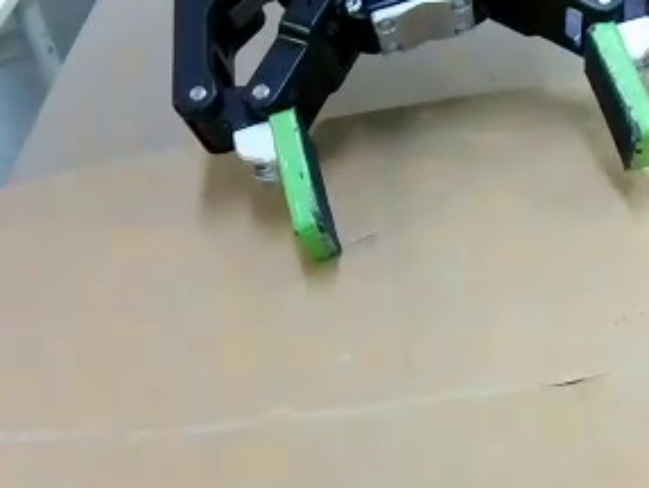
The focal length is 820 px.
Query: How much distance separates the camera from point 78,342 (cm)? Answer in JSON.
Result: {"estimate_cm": 22.4}
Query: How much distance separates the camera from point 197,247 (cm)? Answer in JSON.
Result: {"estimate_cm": 24.6}
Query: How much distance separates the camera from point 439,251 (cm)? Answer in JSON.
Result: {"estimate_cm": 22.3}
